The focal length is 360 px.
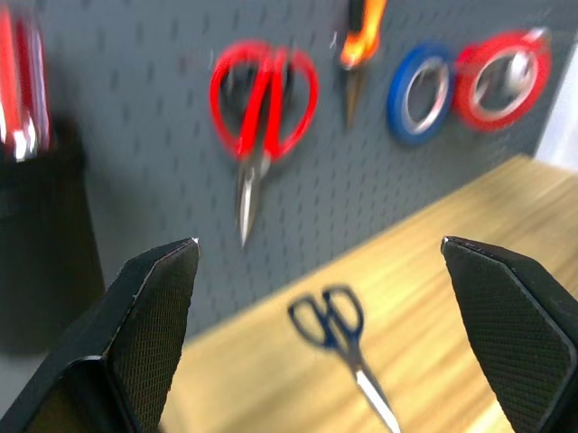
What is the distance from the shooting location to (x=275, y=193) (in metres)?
0.354

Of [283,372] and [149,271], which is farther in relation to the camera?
[283,372]

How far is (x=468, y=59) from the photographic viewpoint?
16.19 inches

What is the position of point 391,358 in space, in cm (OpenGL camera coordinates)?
(10.4, -14.2, -35.6)

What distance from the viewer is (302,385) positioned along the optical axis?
0.330m

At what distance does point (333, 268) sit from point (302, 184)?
139 millimetres

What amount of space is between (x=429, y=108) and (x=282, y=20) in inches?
8.95

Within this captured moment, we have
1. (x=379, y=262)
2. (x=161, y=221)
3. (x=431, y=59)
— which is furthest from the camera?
(x=379, y=262)

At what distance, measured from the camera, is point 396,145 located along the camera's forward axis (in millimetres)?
432

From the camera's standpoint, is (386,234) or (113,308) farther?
(386,234)

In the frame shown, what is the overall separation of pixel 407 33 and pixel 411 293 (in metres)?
0.282

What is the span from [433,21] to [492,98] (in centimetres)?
14.3

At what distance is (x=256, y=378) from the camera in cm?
33.5

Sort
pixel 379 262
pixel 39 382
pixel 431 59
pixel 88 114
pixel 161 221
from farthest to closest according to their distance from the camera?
1. pixel 379 262
2. pixel 431 59
3. pixel 161 221
4. pixel 88 114
5. pixel 39 382

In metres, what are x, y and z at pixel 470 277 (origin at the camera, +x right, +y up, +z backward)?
(0.047, -0.015, -0.090)

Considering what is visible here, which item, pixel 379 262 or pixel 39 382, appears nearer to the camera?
pixel 39 382

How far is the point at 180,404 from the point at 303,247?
20.4 cm

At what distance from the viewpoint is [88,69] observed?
220 mm

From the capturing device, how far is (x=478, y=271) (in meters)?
0.087

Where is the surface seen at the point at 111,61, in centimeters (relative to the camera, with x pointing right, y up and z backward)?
(-11.2, 10.0, -22.6)

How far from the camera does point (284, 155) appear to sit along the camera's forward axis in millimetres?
334

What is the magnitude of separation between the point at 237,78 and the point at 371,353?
0.288 meters

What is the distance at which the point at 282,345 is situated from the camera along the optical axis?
36.5cm
